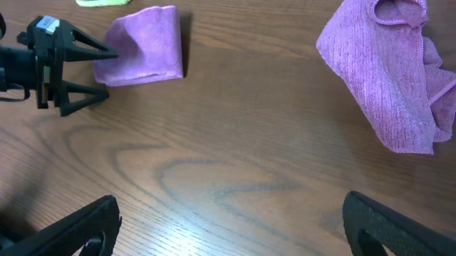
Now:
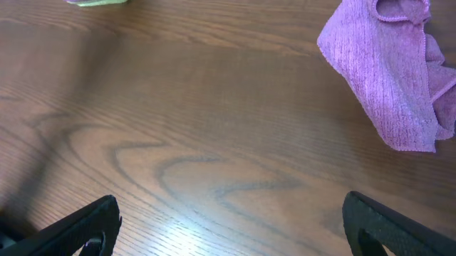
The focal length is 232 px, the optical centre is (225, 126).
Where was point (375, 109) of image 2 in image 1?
[374, 112]
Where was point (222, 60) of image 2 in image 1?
[222, 62]
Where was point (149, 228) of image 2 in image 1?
[149, 230]
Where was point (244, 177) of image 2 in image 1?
[243, 179]
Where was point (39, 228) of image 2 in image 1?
[38, 229]
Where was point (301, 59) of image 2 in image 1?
[300, 61]
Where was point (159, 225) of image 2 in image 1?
[158, 227]
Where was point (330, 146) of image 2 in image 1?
[329, 148]
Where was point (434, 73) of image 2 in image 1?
[432, 76]
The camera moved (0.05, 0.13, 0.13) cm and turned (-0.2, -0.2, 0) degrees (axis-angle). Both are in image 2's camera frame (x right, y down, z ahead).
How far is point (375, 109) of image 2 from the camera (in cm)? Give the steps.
In image 1: (374, 112)
Lens distortion: small
With the camera's turn undone = (374, 112) rotated by (0.2, 0.2, 0) degrees = (375, 111)
Disparity in y = 111 − 109 = 2 px, too small to triangulate
Depth ≈ 23.6 cm
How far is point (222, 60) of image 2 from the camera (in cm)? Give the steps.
In image 1: (222, 62)
Lens distortion: small
With the camera's turn undone = (222, 62) rotated by (0.2, 0.2, 0) degrees = (223, 61)
Disparity in x = 223 − 222 = 1 px, too small to triangulate
Depth ≈ 37.0 cm
